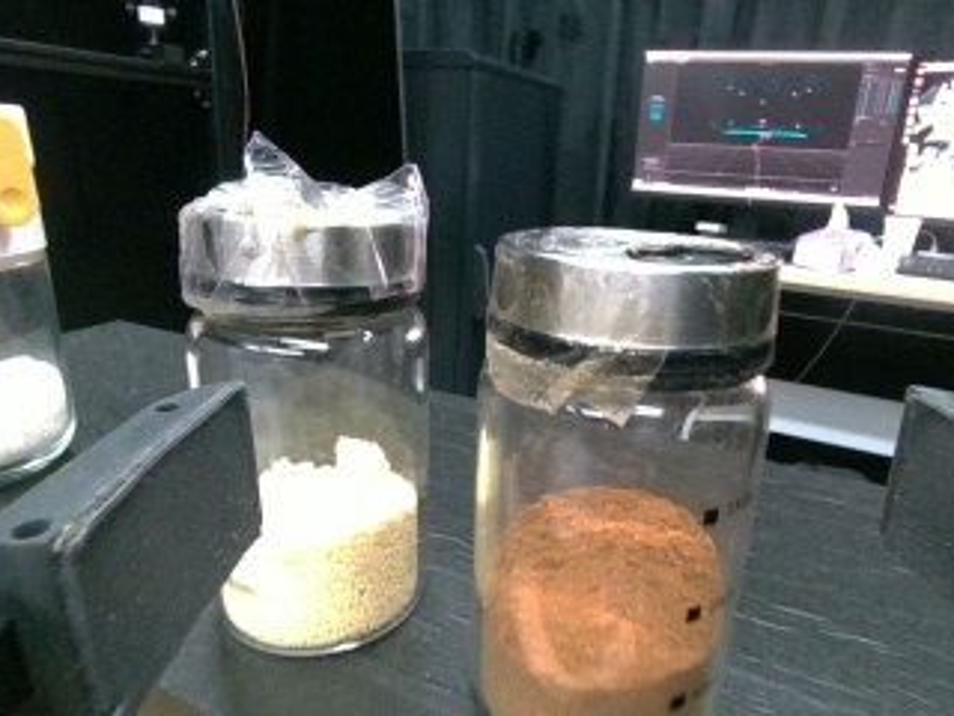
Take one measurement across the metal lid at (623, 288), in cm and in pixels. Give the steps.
Physical size ≈ 5.0 cm
Edge pixels: (495, 277), (777, 303)
Apparent size = √((777 - 495)² + (303 - 277)²) = 283 px
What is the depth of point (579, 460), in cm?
11.2
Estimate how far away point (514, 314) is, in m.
0.115
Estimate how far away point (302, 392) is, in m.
0.139
